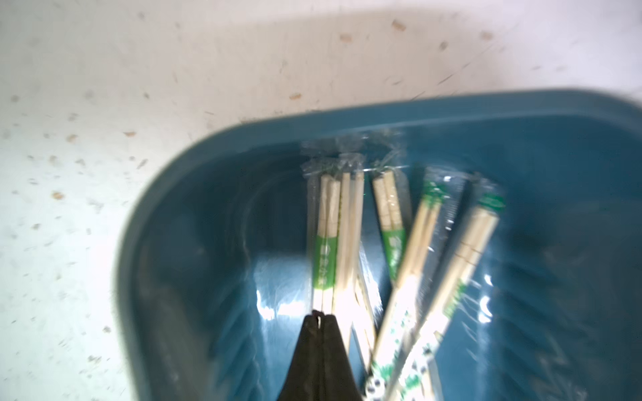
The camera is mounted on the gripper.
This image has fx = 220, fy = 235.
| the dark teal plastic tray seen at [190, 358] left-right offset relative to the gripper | Left: 5.0 cm |
